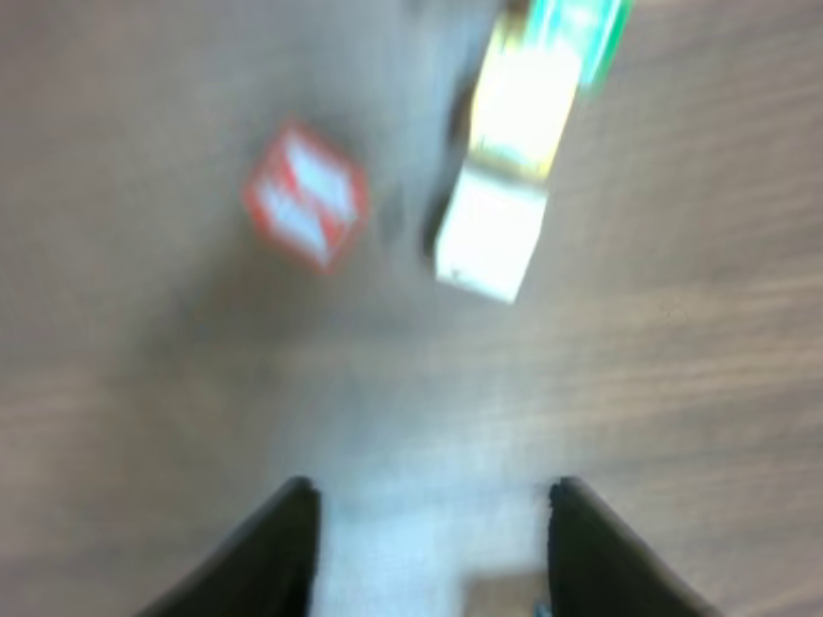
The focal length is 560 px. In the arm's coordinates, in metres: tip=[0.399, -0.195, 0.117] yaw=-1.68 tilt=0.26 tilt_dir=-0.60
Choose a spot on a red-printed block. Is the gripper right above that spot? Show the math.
Red-printed block: at (307, 185)
Spot straight below the gripper: (382, 327)
Gap right in the image ~ -0.024 m
Gap up in the image ~ 0.053 m
Image right, in the arm's axes = (cos(yaw), sin(yaw)) = (cos(-1.68), sin(-1.68)) = (-0.109, -0.994)
Image up, in the arm's axes = (-sin(yaw), cos(yaw)) = (0.994, -0.109)
Move = gap right * image right + gap up * image up = -0.024 * (-0.109, -0.994) + 0.053 * (0.994, -0.109) = (0.055, 0.018) m
Goal = tip + move = (0.399, -0.195) + (0.055, 0.018) = (0.454, -0.177) m
Distance to move = sqrt(0.055**2 + 0.018**2) = 0.058 m
Lined up (within 0.02 m)? 0.058 >= 0.02, so no
